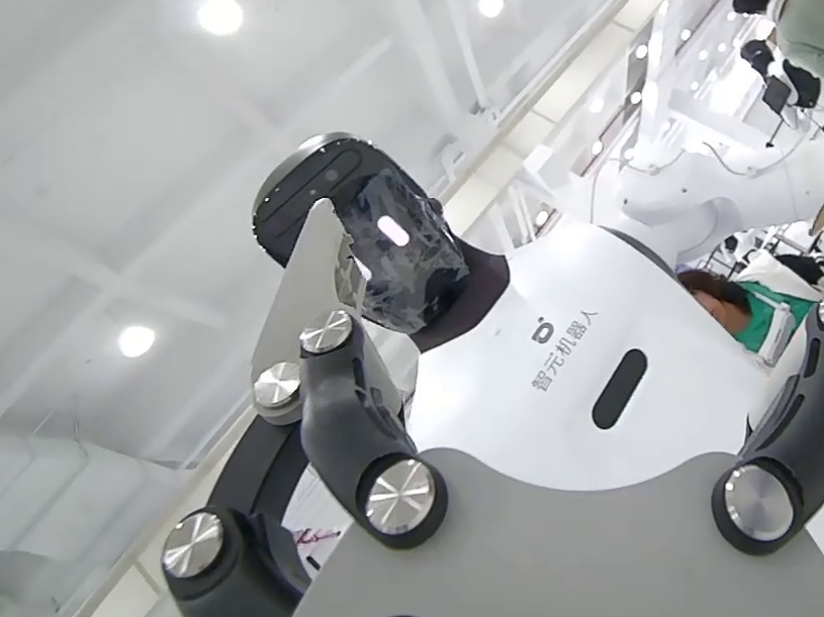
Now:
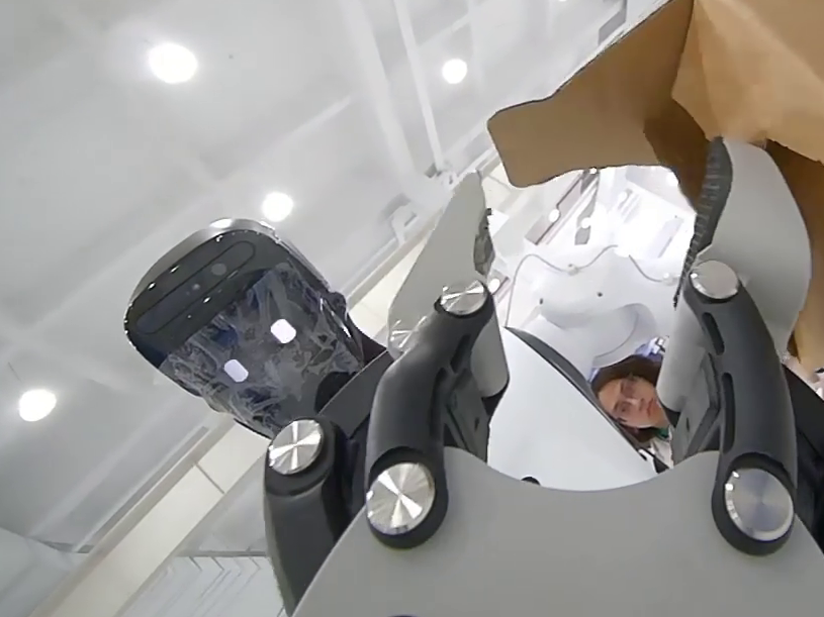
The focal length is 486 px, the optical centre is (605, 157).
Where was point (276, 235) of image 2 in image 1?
[376, 143]
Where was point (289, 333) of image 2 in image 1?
[400, 233]
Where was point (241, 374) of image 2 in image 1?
[361, 268]
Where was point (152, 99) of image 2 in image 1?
[206, 50]
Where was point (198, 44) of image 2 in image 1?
out of view
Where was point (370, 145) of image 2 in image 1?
[416, 85]
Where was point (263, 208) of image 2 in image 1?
hidden
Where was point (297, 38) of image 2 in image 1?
out of view
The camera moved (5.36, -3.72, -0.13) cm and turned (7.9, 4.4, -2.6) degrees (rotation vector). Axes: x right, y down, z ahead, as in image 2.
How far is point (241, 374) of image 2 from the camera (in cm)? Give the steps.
In image 1: (361, 268)
Lens distortion: too large to triangulate
Estimated depth ≈ 42.7 cm
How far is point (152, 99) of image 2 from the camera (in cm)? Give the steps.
In image 1: (206, 50)
Lens distortion: too large to triangulate
Estimated depth ≈ 296.1 cm
